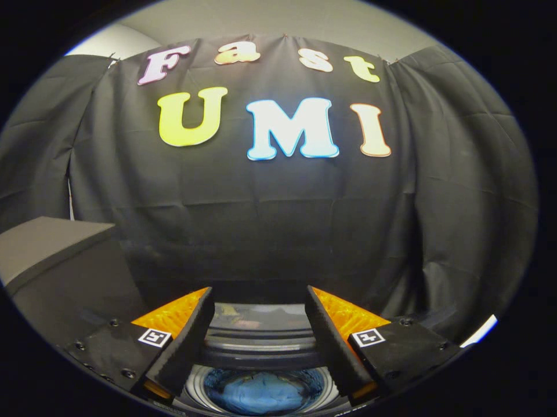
As the crow flies, the spot at pixel (379,270) to the black cloth wall at (259,220) is 0.67m.
Going straight from the spot at pixel (318,153) to the spot at pixel (288,273) covers 0.58m.
Of the spot at pixel (379,270) and the spot at pixel (151,136), the one sitting further away is the spot at pixel (379,270).
Relative to the camera, the black cloth wall at (259,220) sits at a depth of 0.73m.
